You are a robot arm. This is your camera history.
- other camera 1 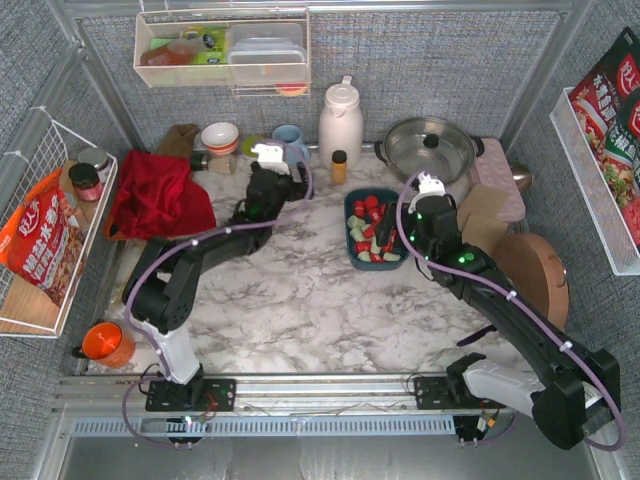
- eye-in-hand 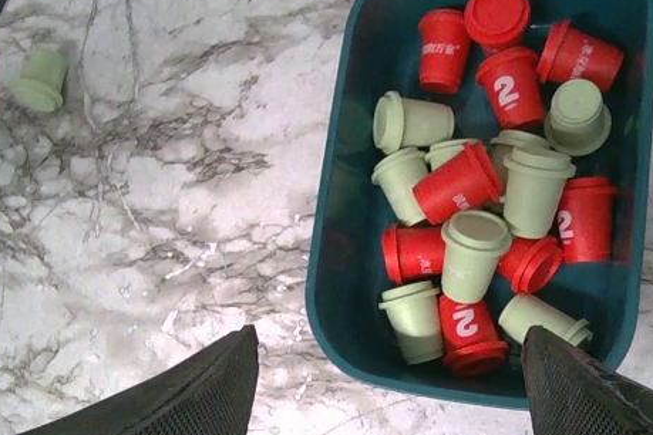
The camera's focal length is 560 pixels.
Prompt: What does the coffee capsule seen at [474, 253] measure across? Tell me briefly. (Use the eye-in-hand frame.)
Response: About 2.9 centimeters.

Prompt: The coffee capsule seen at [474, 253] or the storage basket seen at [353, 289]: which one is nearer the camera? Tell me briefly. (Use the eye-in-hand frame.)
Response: The coffee capsule is closer to the camera.

